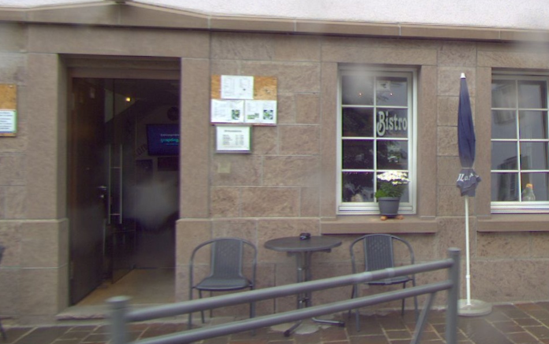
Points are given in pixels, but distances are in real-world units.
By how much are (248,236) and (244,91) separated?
131 centimetres

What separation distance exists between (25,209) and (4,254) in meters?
0.42

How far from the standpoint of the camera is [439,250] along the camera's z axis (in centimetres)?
546

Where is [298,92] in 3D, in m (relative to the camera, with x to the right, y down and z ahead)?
(0.24, -0.73, 5.47)

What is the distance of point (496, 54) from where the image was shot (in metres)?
5.41

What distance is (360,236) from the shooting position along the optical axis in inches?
212

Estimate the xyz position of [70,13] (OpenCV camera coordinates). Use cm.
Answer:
(-179, -137, 546)

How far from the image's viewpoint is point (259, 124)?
18.0 ft

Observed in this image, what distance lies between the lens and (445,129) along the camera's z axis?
214 inches

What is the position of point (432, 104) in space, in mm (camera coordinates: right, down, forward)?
(1558, -634, 5423)

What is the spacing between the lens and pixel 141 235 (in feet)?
34.7

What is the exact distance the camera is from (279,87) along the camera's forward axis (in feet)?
18.1

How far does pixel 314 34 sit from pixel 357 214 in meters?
1.75

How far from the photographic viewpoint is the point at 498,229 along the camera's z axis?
5388 millimetres

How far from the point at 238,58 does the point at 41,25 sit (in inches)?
67.3

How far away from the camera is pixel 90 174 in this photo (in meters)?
6.76

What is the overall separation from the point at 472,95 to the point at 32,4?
4170mm

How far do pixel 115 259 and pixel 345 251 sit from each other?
13.1ft
